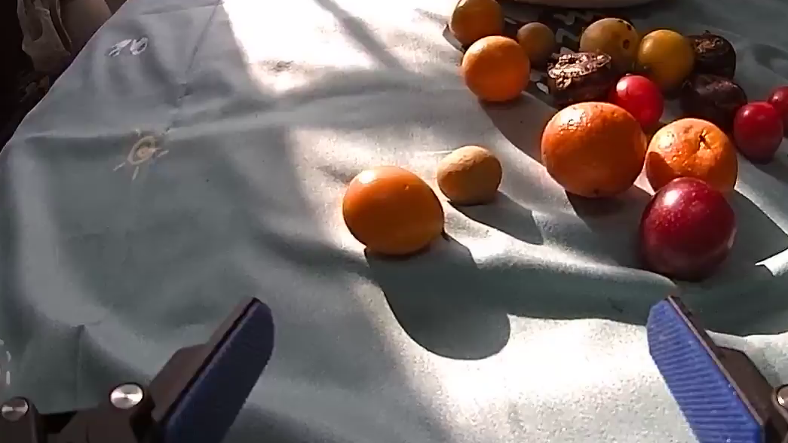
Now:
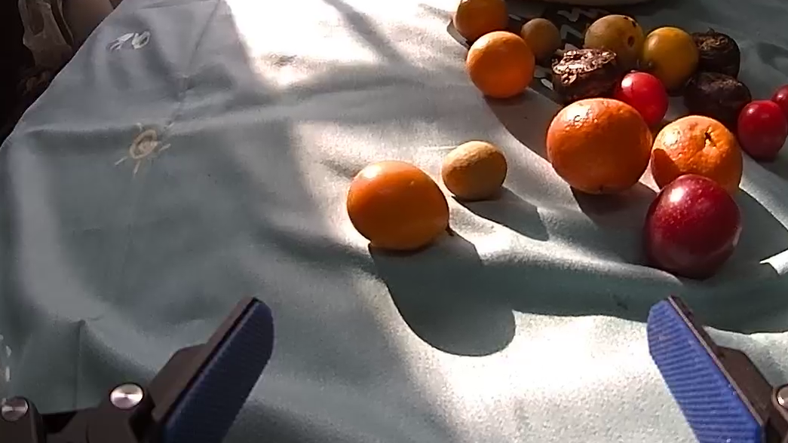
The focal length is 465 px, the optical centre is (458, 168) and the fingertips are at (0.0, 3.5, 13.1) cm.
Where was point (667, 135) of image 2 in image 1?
[662, 138]
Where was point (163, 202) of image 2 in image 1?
[161, 207]
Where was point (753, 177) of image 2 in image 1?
[749, 179]
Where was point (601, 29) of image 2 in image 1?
[596, 33]
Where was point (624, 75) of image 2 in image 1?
[619, 78]
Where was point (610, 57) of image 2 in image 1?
[605, 60]
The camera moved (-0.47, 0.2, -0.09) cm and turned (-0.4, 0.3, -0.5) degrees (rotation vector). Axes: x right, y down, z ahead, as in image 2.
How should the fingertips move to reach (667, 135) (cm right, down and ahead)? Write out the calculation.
Match in image 1: (662, 138)
Lens distortion: too large to triangulate
Estimated depth: about 19.3 cm
Right of the camera: about 9.4 cm
Down from the camera: about -1.4 cm
From the fingertips = (right, down, depth) - fingertips = (9.4, -1.4, 19.3) - (0.0, 3.5, 13.1) = (9.4, -4.9, 6.2) cm
Is that point where the fingertips would close? no
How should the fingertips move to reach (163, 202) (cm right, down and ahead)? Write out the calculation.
Match in image 1: (161, 207)
Lens distortion: too large to triangulate
Estimated depth: about 20.7 cm
Right of the camera: about -15.4 cm
Down from the camera: about 1.8 cm
From the fingertips = (right, down, depth) - fingertips = (-15.4, 1.8, 20.7) - (0.0, 3.5, 13.1) = (-15.4, -1.7, 7.6) cm
Is that point where the fingertips would close? no
